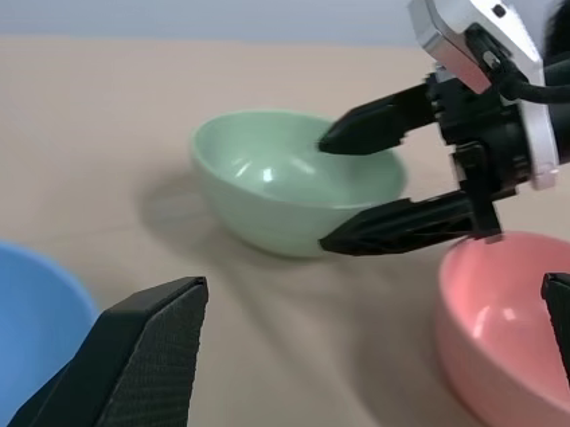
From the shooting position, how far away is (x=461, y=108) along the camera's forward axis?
0.245 meters

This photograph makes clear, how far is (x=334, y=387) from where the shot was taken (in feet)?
0.811

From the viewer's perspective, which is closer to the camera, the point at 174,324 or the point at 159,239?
the point at 174,324

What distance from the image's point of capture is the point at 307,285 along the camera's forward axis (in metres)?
0.306

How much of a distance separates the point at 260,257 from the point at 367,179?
89 millimetres

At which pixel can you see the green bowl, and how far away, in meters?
[273,176], 0.379 meters

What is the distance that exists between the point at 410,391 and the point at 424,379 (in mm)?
11

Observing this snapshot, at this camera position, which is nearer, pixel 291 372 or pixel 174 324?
pixel 174 324

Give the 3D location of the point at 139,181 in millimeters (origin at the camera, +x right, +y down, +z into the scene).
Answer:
(-101, -22, 381)

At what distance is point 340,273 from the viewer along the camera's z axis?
1.042 feet

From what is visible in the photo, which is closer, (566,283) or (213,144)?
(566,283)

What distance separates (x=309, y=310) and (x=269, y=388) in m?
0.057

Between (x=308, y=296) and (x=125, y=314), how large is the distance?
0.741ft

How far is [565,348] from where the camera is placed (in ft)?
0.294

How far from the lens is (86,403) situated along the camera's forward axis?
0.201ft

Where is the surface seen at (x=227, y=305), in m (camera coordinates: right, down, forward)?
(-0.030, 0.050, 0.286)

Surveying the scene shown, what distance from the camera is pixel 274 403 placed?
0.236 metres

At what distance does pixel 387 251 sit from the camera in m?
0.277
